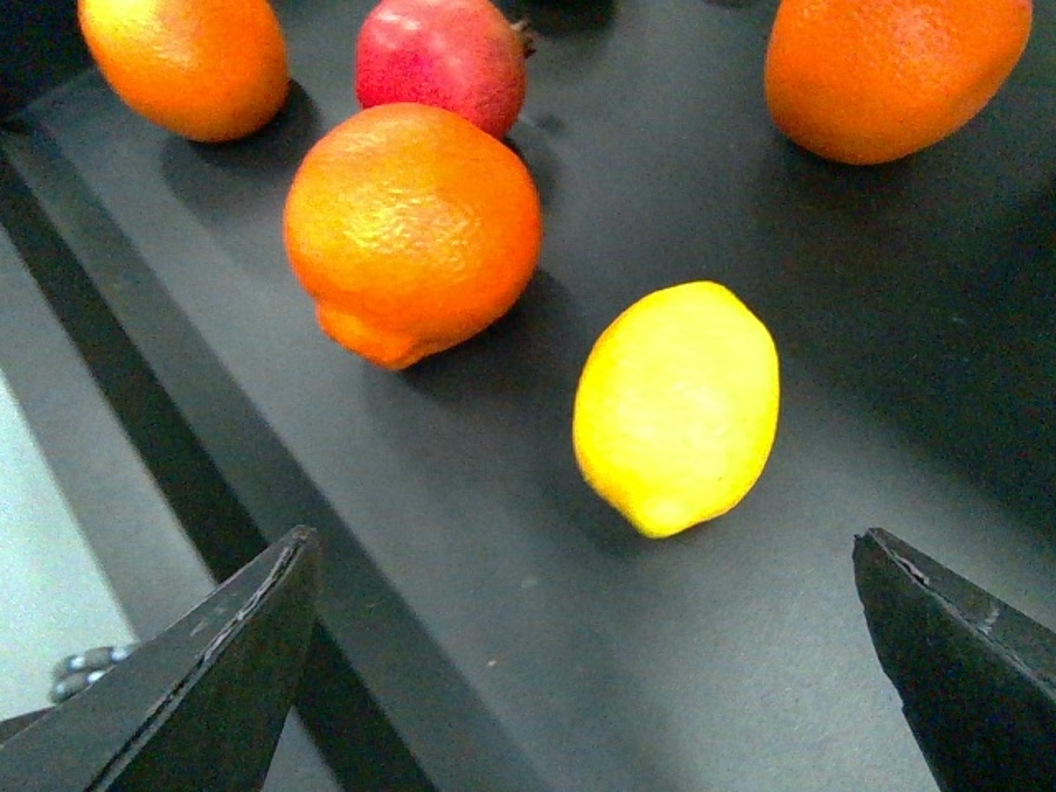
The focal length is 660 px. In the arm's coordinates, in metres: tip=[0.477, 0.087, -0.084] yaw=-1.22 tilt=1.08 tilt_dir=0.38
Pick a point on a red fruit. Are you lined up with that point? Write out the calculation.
Red fruit: at (441, 58)
Spot straight below the gripper: (572, 690)
Error right in the picture ≈ -0.051 m
Error up in the picture ≈ 0.247 m
Picture right, in the arm's axes = (cos(yaw), sin(yaw)) = (cos(-1.22), sin(-1.22)) = (0.344, -0.939)
Picture up, in the arm's axes = (-sin(yaw), cos(yaw)) = (0.939, 0.344)
Move = error right × picture right + error up × picture up = -0.051 × (0.344, -0.939) + 0.247 × (0.939, 0.344) = (0.214, 0.133) m
Target = tip + move = (0.477, 0.087) + (0.214, 0.133) = (0.691, 0.220) m
Distance to move = √(0.214² + 0.133²) = 0.252 m
Lined up (within 0.02 m)? 0.252 ≥ 0.02, so no
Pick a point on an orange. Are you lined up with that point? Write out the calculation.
Orange: at (414, 231)
Spot straight below the gripper: (572, 690)
Error right in the picture ≈ -0.049 m
Error up in the picture ≈ 0.128 m
Picture right, in the arm's axes = (cos(yaw), sin(yaw)) = (cos(-1.22), sin(-1.22)) = (0.344, -0.939)
Picture up, in the arm's axes = (-sin(yaw), cos(yaw)) = (0.939, 0.344)
Move = error right × picture right + error up × picture up = -0.049 × (0.344, -0.939) + 0.128 × (0.939, 0.344) = (0.103, 0.090) m
Target = tip + move = (0.477, 0.087) + (0.103, 0.090) = (0.580, 0.177) m
Distance to move = √(0.103² + 0.090²) = 0.137 m
Lined up (within 0.02 m)? 0.137 ≥ 0.02, so no
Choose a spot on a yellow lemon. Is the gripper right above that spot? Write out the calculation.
Yellow lemon: at (678, 411)
Spot straight below the gripper: (572, 690)
Error right in the picture ≈ 0.033 m
Error up in the picture ≈ 0.066 m
Picture right, in the arm's axes = (cos(yaw), sin(yaw)) = (cos(-1.22), sin(-1.22)) = (0.344, -0.939)
Picture up, in the arm's axes = (-sin(yaw), cos(yaw)) = (0.939, 0.344)
Move = error right × picture right + error up × picture up = 0.033 × (0.344, -0.939) + 0.066 × (0.939, 0.344) = (0.073, -0.008) m
Target = tip + move = (0.477, 0.087) + (0.073, -0.008) = (0.550, 0.079) m
Distance to move = √(0.073² + (-0.008)²) = 0.073 m
Lined up (within 0.02 m)? 0.073 ≥ 0.02, so no
